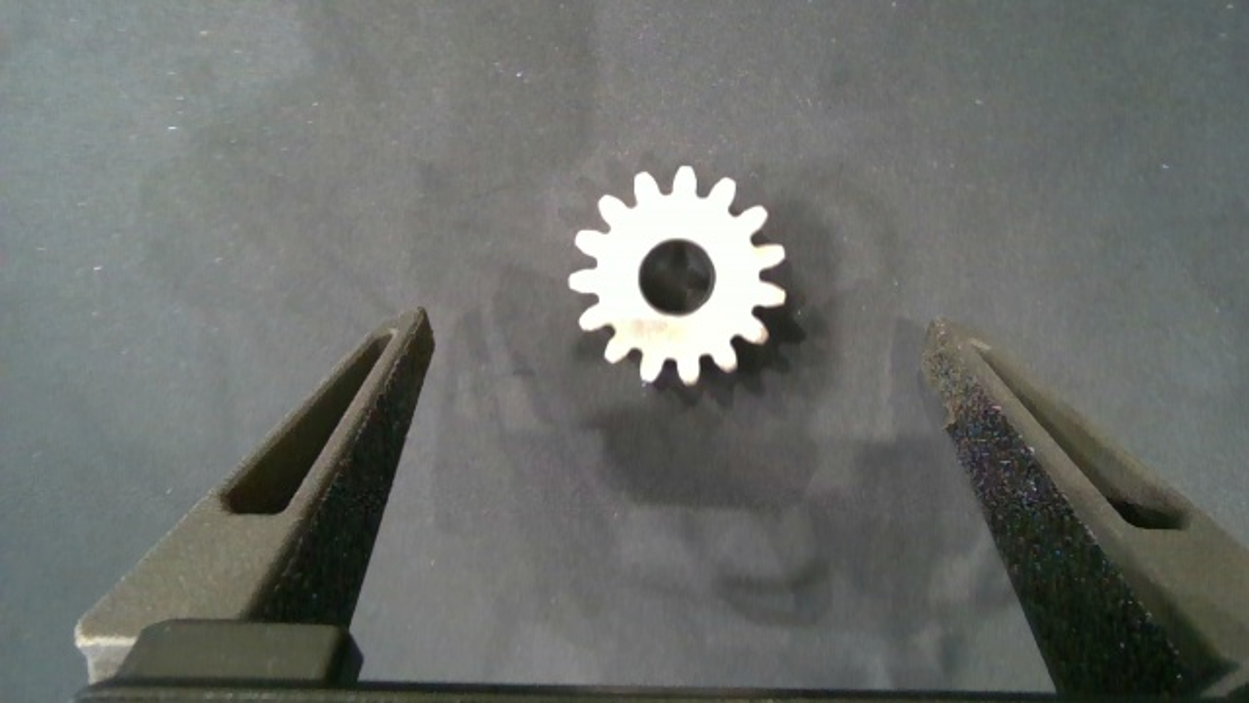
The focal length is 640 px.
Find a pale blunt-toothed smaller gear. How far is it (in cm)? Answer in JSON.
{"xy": [678, 215], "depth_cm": 12.5}
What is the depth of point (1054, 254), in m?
0.15
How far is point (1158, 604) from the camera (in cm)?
6.7
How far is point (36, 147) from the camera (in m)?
0.16
